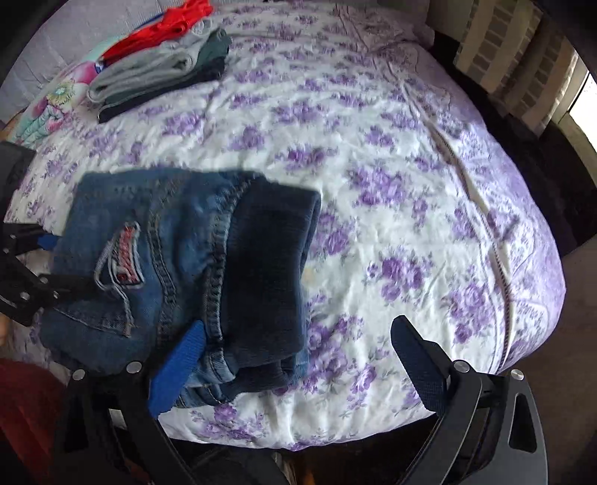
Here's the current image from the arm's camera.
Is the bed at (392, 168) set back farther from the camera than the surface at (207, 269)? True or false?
True.
